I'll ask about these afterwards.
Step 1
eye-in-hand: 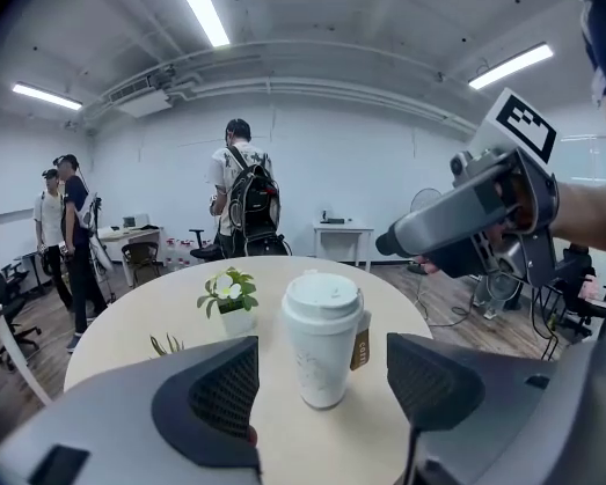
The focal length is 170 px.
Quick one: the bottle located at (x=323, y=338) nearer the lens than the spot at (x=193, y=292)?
yep
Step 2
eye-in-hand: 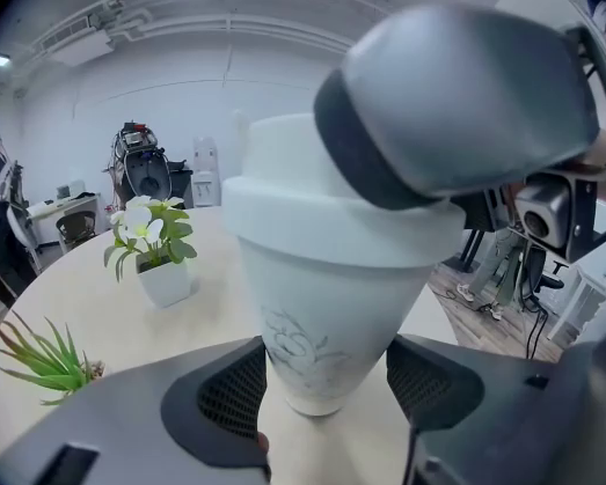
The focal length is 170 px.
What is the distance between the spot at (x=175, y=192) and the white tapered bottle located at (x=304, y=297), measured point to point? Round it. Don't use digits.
two hundred forty-five centimetres
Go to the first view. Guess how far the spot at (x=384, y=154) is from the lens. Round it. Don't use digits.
two hundred sixty-two centimetres
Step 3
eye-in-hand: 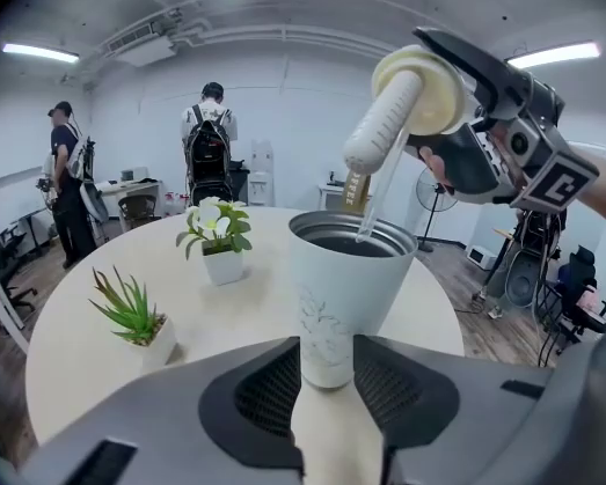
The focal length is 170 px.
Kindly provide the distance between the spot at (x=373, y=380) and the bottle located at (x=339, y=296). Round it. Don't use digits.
six centimetres
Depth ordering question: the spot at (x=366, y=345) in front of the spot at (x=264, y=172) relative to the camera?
yep
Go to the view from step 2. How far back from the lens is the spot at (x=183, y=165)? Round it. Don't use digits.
one hundred ninety-eight centimetres
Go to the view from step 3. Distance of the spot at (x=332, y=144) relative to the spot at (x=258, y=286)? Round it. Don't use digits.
two hundred sixty-three centimetres
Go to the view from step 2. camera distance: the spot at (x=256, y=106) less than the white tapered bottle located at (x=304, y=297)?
nope
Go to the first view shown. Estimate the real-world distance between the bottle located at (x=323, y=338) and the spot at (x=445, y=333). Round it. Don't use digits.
one hundred eighty-four centimetres
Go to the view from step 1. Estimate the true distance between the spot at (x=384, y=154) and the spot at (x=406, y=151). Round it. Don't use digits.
forty-five centimetres
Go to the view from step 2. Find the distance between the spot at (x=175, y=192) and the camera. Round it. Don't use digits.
one hundred eighty-six centimetres
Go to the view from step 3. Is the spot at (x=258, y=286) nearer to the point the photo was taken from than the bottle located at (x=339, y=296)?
nope
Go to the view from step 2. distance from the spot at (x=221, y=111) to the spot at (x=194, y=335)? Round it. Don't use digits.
two hundred seventy-eight centimetres
